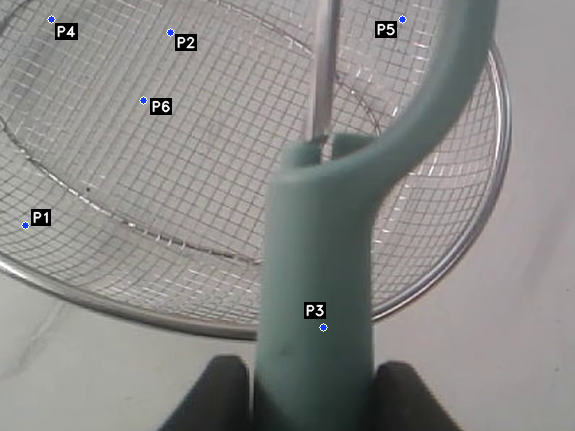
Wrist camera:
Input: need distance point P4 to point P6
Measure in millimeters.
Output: 67 millimetres
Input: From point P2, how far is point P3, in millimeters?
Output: 305 millimetres
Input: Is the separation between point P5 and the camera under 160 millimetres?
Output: no
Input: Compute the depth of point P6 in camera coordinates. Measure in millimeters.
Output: 371 millimetres
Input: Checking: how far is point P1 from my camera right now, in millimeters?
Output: 338 millimetres
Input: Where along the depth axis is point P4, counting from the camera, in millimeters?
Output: 382 millimetres
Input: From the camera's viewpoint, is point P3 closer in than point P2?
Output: yes
